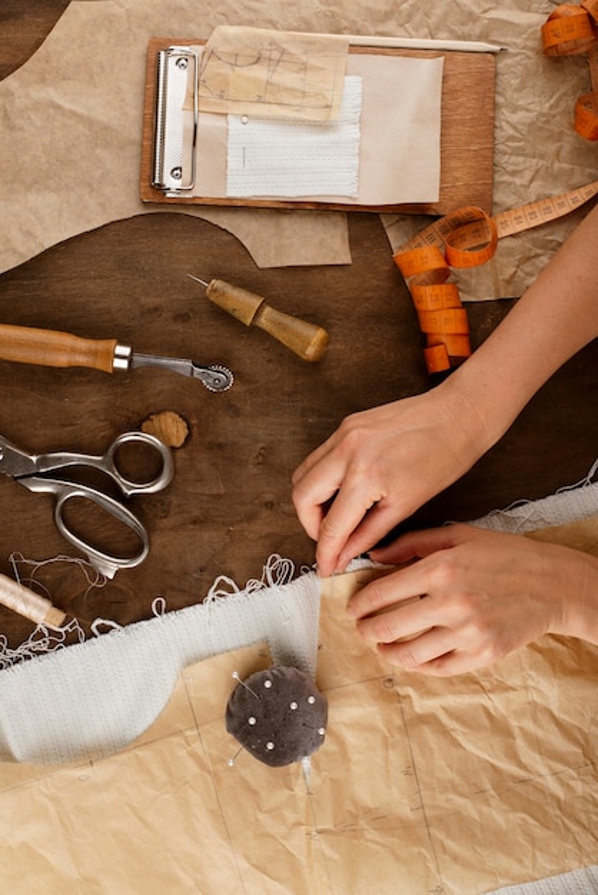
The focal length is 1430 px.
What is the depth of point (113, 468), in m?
1.01
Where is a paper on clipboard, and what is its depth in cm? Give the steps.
Location: (379, 150)
Opposite edges: (159, 142), (439, 127)
Size in pixels = √((439 − 159)² + (142 − 127)²) = 280 px
Real size ≈ 20.5 cm
Depth = focal length × real size / size in pixels = 1430 × 20.5 / 280 = 104.7 cm
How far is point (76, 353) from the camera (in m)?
1.00
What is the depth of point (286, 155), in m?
1.04
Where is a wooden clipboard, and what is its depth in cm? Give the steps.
Location: (455, 137)
Opposite edges: (143, 149), (492, 132)
Size in pixels = √((492 − 143)² + (149 − 132)²) = 349 px
Real size ≈ 25.7 cm
Depth = focal length × real size / size in pixels = 1430 × 25.7 / 349 = 105.3 cm
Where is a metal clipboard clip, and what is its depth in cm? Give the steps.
Location: (175, 120)
Opposite edges: (172, 196), (178, 46)
Size in pixels = √((178 − 172)² + (196 − 46)²) = 150 px
Real size ≈ 10.8 cm
Depth = focal length × real size / size in pixels = 1430 × 10.8 / 150 = 103.0 cm
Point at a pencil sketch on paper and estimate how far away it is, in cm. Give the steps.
Location: (272, 75)
Opposite edges: (199, 70), (342, 77)
Size in pixels = √((342 − 199)² + (77 − 70)²) = 143 px
Real size ≈ 10.4 cm
Depth = focal length × real size / size in pixels = 1430 × 10.4 / 143 = 104.0 cm
